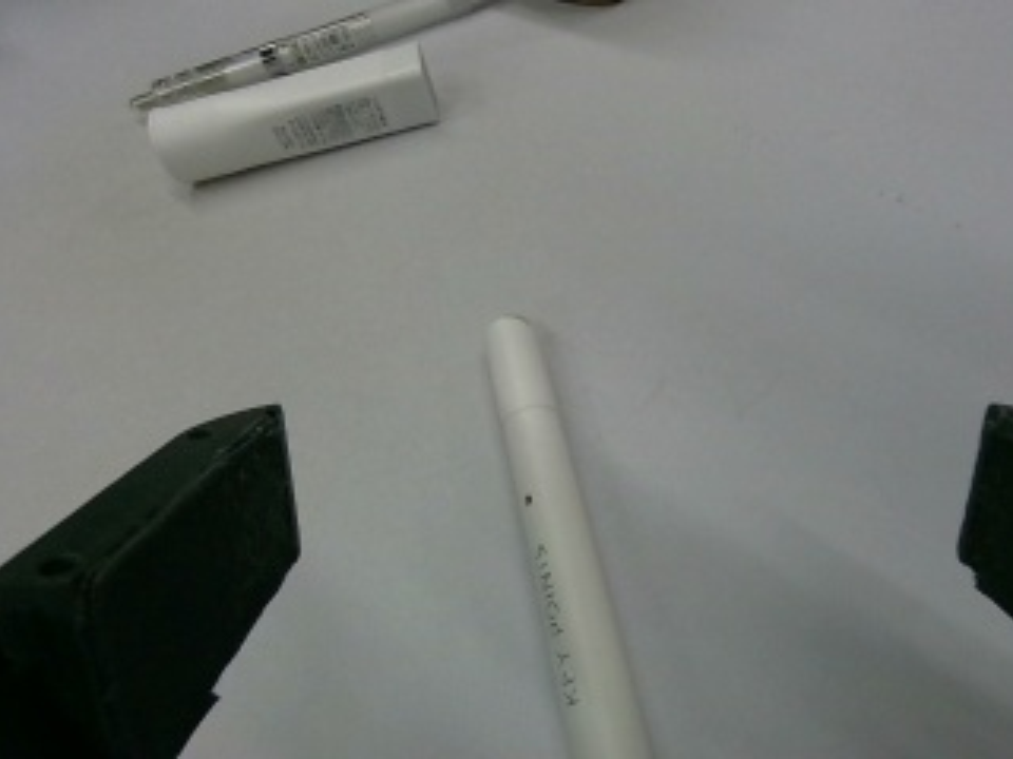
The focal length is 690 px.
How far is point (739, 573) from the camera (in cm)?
12.9
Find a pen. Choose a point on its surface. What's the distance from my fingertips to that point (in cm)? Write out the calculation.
Where the fingertips would meet: at (616, 419), depth ~ 11.2 cm
Pen: at (593, 681), depth ~ 11.3 cm
Ahead = object depth - fingertip depth = 11.3 - 11.2 = 0.1 cm
Right of the fingertips ~ -0.4 cm
Down from the fingertips ~ 4.4 cm
Total distance = sqrt(ahead**2 + right**2 + down**2) = sqrt(0.1**2 + (-0.4)**2 + 4.4**2) = 4.4 cm
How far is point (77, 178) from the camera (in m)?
0.25
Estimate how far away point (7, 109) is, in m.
0.29
